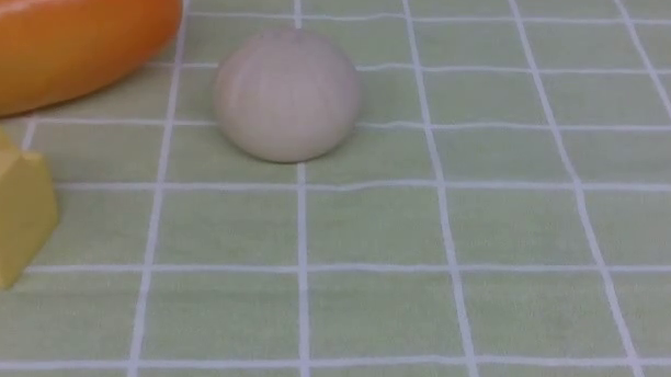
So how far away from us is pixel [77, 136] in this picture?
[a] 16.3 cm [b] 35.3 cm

b

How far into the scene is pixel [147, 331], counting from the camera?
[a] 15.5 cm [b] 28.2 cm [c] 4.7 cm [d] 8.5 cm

b

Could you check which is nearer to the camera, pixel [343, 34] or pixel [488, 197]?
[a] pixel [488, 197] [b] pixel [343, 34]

a

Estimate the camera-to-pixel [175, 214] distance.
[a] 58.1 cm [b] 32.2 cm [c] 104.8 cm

b

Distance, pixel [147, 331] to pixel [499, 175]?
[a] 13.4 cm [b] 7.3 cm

a

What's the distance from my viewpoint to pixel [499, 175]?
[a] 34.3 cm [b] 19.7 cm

a

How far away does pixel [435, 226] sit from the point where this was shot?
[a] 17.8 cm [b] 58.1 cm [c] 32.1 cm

c

